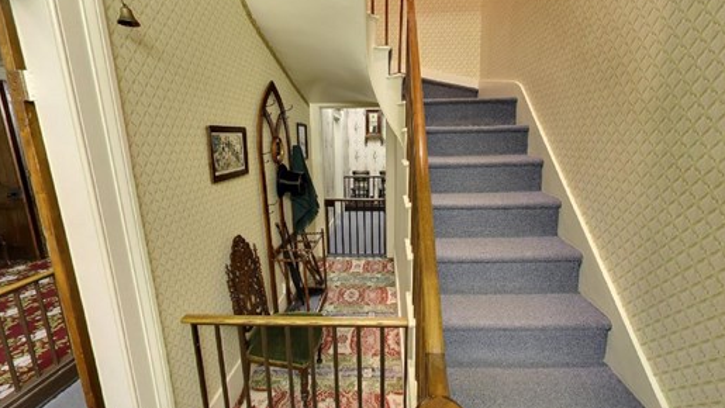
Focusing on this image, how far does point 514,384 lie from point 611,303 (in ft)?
1.79

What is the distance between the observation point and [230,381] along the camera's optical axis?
2.14 m

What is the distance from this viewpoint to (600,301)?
1.45 metres

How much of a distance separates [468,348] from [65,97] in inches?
66.8

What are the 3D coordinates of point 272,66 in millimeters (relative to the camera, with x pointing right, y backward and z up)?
(-756, -3019, 1178)

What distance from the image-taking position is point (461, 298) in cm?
162

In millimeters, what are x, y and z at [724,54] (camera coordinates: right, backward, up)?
(1061, -923, 440)

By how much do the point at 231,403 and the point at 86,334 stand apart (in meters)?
1.14

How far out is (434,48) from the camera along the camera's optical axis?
3.57m

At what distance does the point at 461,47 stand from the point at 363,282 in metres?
2.77

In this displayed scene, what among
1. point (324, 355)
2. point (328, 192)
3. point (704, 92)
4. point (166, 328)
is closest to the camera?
point (704, 92)

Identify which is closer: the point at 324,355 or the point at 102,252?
the point at 102,252

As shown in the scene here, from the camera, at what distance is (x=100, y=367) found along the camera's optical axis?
1331 millimetres

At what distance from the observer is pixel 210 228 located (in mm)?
2007

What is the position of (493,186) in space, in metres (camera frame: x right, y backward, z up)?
(0.81, -2.04, 0.11)

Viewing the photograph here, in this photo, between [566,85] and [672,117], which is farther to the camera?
[566,85]

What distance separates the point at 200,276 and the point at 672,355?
2.08m

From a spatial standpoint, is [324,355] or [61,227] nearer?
[61,227]

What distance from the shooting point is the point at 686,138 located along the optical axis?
1.04 metres

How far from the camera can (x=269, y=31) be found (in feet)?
8.92

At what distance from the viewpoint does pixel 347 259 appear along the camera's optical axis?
4.60m

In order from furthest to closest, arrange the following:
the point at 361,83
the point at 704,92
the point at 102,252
the point at 361,83
the point at 102,252
the point at 704,92

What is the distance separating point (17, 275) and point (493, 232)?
16.7ft
